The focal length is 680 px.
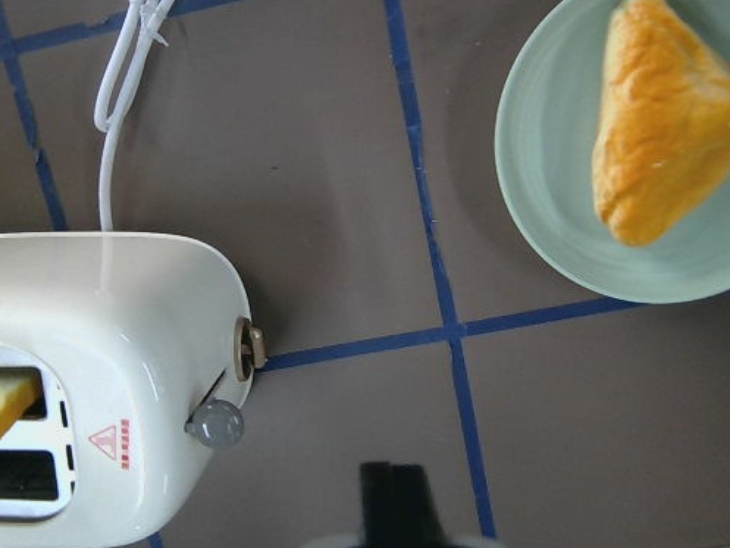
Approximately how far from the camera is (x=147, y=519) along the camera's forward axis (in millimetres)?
320

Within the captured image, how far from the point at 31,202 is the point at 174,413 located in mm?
220

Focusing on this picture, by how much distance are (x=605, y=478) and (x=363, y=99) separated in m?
0.304

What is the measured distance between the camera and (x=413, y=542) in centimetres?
12.4

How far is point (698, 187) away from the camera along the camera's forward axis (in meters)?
0.397

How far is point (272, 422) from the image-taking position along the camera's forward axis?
480 mm

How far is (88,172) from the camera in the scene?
1.455 ft

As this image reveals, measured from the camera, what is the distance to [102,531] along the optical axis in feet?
1.056

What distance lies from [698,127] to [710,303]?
0.130 m

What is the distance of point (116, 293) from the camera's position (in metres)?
0.328

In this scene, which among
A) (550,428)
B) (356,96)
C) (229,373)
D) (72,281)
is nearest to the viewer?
(72,281)

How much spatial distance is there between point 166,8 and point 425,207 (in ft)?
0.660

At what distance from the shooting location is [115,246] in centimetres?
41.1

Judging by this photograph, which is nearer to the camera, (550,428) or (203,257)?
(203,257)

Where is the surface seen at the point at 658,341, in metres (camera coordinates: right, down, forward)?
(0.191, 0.044, 0.453)

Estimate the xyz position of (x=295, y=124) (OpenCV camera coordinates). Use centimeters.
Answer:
(-4.4, -9.5, 42.9)

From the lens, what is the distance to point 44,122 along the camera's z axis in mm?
437

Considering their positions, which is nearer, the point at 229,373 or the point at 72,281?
the point at 72,281

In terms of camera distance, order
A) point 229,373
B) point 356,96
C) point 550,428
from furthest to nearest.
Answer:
point 550,428 > point 356,96 > point 229,373

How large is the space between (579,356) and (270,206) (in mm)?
226

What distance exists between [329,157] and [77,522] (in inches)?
9.83

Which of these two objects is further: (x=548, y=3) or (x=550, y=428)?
(x=550, y=428)

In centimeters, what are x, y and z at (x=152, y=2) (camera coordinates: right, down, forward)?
(-12.9, -16.5, 40.6)
